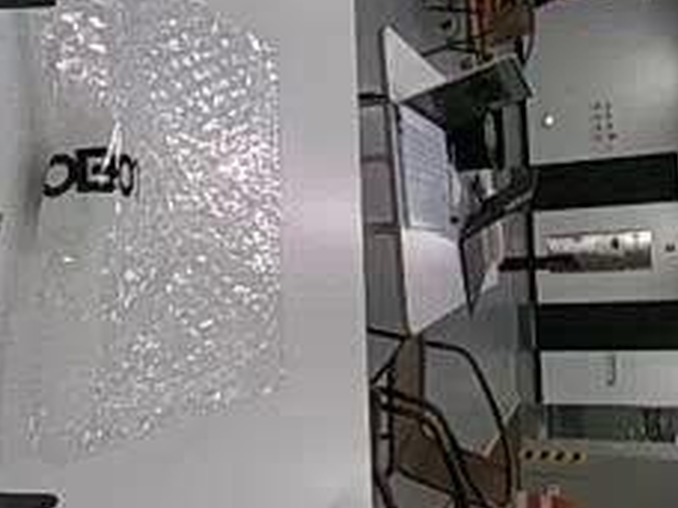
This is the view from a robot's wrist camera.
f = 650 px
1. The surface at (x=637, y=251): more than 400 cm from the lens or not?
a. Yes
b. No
a. Yes
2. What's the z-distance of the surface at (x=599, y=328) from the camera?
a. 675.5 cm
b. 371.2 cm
a. 675.5 cm
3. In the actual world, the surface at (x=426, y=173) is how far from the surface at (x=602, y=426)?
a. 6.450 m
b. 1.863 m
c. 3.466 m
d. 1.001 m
a. 6.450 m
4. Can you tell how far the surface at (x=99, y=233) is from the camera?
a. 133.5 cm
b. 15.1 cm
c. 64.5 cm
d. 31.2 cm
d. 31.2 cm
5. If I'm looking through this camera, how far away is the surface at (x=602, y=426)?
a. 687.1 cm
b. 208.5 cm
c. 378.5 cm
a. 687.1 cm
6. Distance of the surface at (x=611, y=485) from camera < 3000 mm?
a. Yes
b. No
b. No
